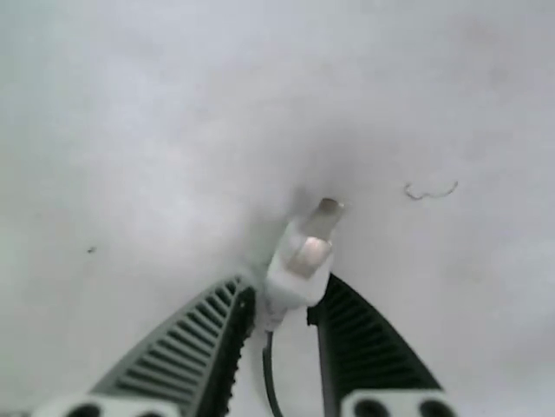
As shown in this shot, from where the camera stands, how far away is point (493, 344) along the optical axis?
0.162 metres

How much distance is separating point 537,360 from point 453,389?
0.122ft

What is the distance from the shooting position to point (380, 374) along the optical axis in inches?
3.49

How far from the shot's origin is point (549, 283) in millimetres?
143

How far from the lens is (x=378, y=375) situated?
0.290 ft

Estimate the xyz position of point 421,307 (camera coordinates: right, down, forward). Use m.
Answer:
(0.057, 0.038, 0.147)

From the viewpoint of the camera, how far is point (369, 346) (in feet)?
0.313

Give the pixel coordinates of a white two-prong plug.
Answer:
(303, 254)

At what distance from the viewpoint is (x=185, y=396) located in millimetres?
85

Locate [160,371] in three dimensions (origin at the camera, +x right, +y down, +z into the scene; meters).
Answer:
(-0.024, 0.038, 0.090)

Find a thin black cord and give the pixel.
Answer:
[268,383]

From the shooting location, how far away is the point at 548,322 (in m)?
0.156

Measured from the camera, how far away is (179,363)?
0.299 feet
